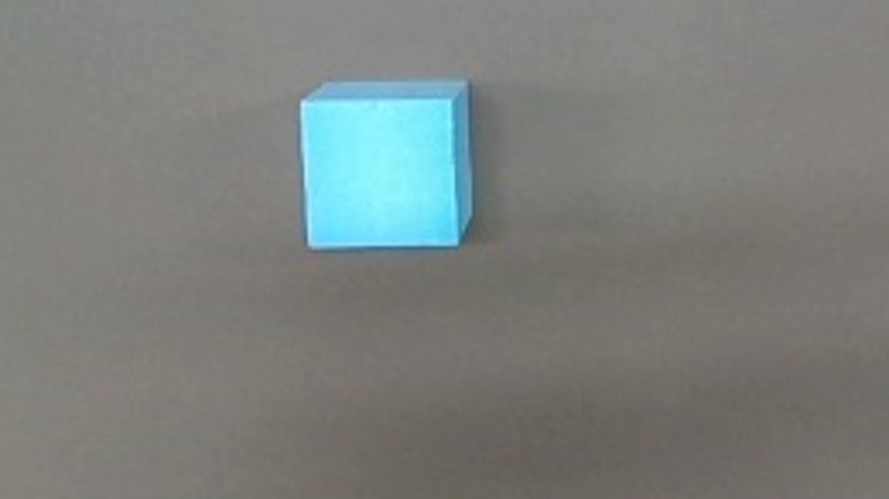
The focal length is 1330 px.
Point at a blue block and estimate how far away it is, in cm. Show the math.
Position in the image: (381, 141)
Edge pixels: (306, 164), (470, 164)
Apparent span = 470 - 306 = 164 px
True span: about 6.6 cm
Distance from the camera = focal length * true span / apparent span = 1330 * 6.6 / 164 = 53.5 cm
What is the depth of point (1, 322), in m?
0.598
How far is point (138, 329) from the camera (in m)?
0.598
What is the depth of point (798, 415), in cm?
60.4
